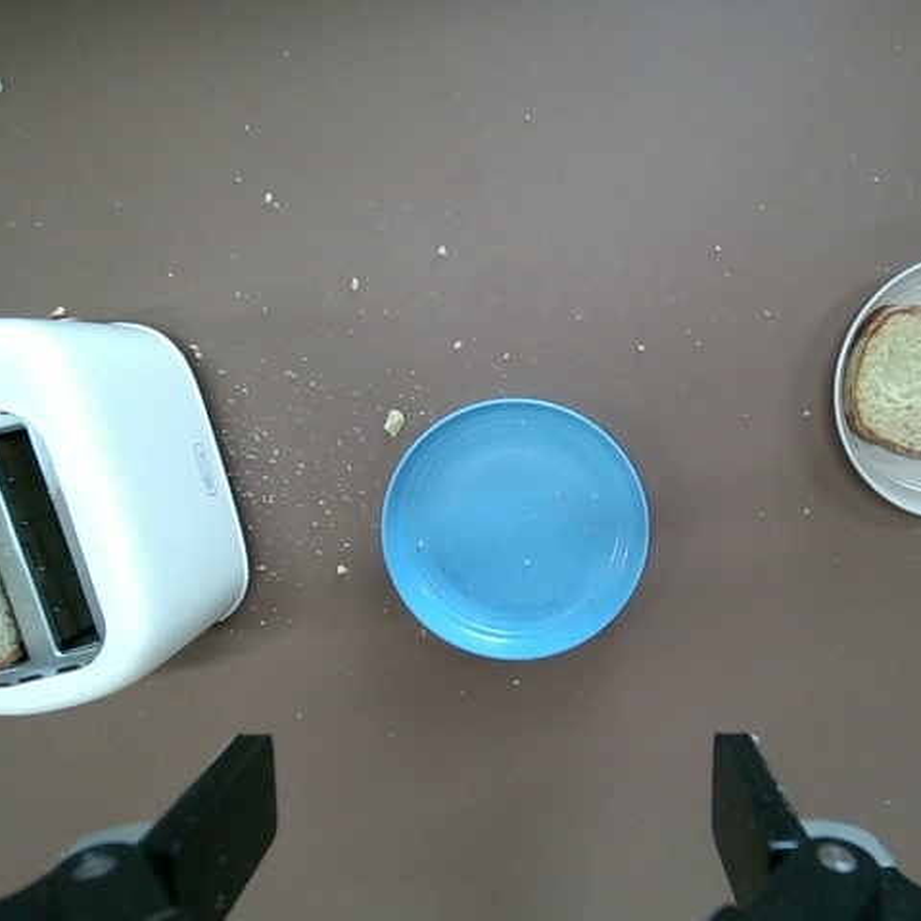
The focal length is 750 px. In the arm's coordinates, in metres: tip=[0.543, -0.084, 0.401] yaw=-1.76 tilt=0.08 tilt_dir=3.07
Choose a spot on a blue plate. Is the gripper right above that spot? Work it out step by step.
Blue plate: pixel (513, 503)
Spot straight below the gripper: (525, 464)
Offset right in the picture: about -0.011 m
Offset up in the picture: about -0.030 m
Picture right, in the arm's axes = (cos(yaw), sin(yaw)) = (cos(-1.76), sin(-1.76)) = (-0.188, -0.982)
Picture up, in the arm's axes = (-sin(yaw), cos(yaw)) = (0.982, -0.188)
Move = offset right * picture right + offset up * picture up = -0.011 * (-0.188, -0.982) + (-0.030) * (0.982, -0.188) = (-0.027, 0.016) m
New position = tip + move = (0.543, -0.084) + (-0.027, 0.016) = (0.516, -0.068) m
Length of the move = sqrt((-0.027)^2 + 0.016^2) = 0.031 m
Lined up (within 0.02 m)? 0.031 >= 0.02, so no
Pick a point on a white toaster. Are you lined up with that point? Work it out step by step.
White toaster: pixel (73, 426)
Spot straight below the gripper: (525, 464)
Offset right in the picture: about -0.241 m
Offset up in the picture: about 0.051 m
Picture right, in the arm's axes = (cos(yaw), sin(yaw)) = (cos(-1.76), sin(-1.76)) = (-0.188, -0.982)
Picture up, in the arm's axes = (-sin(yaw), cos(yaw)) = (0.982, -0.188)
Move = offset right * picture right + offset up * picture up = -0.241 * (-0.188, -0.982) + 0.051 * (0.982, -0.188) = (0.095, 0.227) m
New position = tip + move = (0.543, -0.084) + (0.095, 0.227) = (0.638, 0.143) m
Length of the move = sqrt(0.095^2 + 0.227^2) = 0.246 m
Lined up (within 0.02 m)? 0.246 >= 0.02, so no
